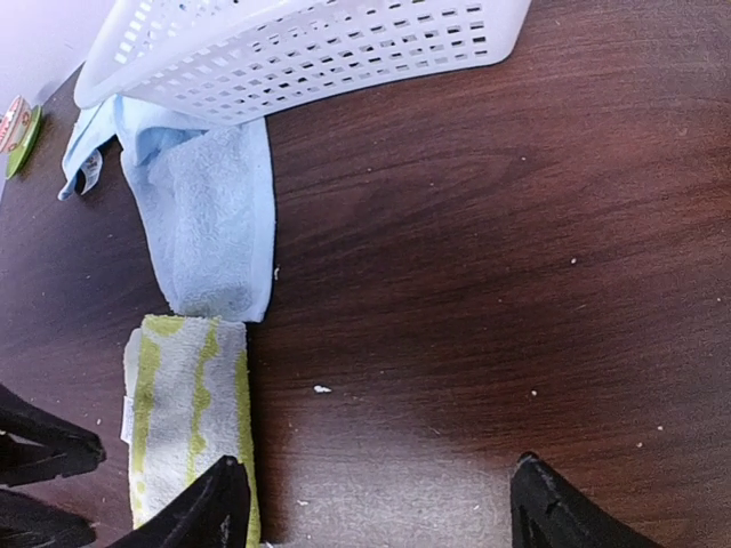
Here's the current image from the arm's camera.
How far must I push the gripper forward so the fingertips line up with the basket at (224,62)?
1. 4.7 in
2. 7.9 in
1.
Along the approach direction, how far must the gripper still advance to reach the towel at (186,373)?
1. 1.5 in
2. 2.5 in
2.
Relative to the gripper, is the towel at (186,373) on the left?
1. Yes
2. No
1.
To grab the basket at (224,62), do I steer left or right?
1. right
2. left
2.
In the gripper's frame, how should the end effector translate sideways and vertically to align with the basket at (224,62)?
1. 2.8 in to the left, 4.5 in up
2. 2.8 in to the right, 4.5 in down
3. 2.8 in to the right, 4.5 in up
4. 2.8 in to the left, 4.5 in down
1.
